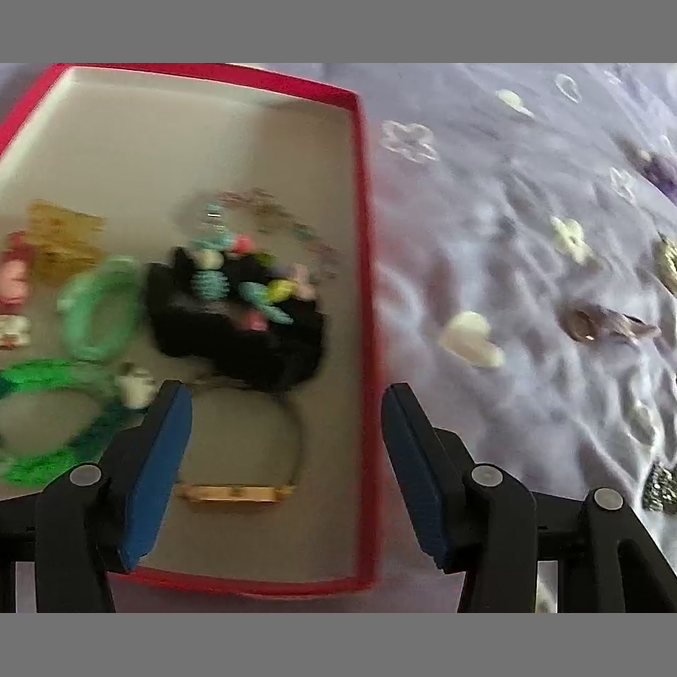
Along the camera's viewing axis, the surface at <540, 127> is 33.7 centimeters out.
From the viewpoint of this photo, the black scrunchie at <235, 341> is 17.1 centimeters away.
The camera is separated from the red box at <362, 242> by 21.5 centimeters.
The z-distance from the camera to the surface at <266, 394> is 18.3 centimeters.
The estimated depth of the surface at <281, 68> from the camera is 29.1 centimeters.
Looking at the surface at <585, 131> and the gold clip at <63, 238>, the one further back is the surface at <585, 131>.
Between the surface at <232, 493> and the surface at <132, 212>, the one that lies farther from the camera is the surface at <132, 212>.
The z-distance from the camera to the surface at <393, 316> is 22.1 centimeters.
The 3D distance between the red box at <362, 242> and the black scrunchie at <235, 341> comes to 8.4 centimeters.
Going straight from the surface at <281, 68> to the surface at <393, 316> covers 22.1 centimeters.
